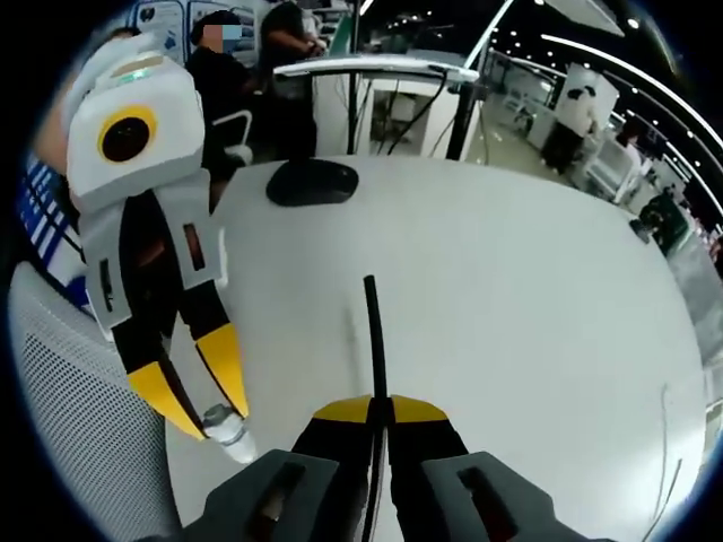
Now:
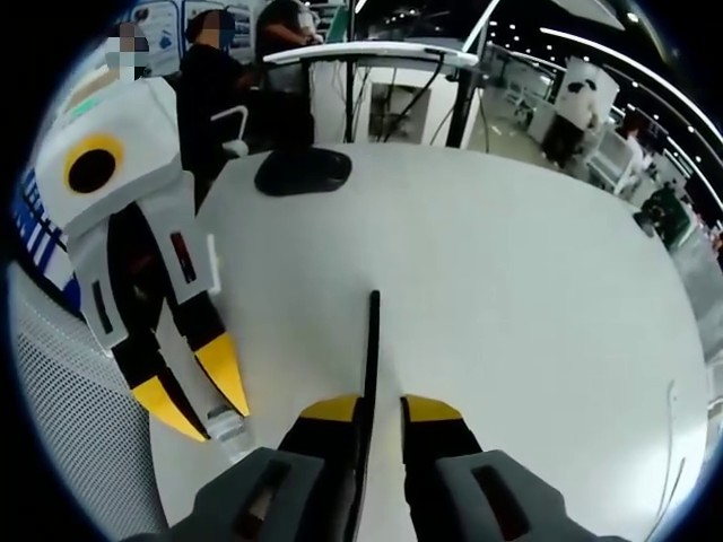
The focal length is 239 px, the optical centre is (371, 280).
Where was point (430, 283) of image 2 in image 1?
[430, 292]
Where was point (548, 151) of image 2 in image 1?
[547, 158]
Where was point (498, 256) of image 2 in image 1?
[494, 267]
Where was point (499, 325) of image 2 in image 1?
[493, 331]
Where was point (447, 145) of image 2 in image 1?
[448, 157]
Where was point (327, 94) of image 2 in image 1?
[329, 99]
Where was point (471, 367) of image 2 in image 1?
[467, 369]
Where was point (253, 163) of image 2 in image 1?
[265, 172]
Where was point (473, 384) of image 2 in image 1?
[469, 384]
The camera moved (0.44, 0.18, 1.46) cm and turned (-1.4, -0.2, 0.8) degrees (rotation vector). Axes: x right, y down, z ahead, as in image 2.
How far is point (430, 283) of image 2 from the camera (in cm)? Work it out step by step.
Same point in image 1: (430, 292)
Lens distortion: small
Without the rotation = (430, 292) rotated by (1.4, 0.2, -0.8) degrees = (431, 285)
Shift in y = 285 - 283 = 2 px, too small to triangulate
Depth ≈ 17.1 cm
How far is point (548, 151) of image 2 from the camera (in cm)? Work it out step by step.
Same point in image 1: (547, 158)
Lens distortion: too large to triangulate
Depth ≈ 230.2 cm
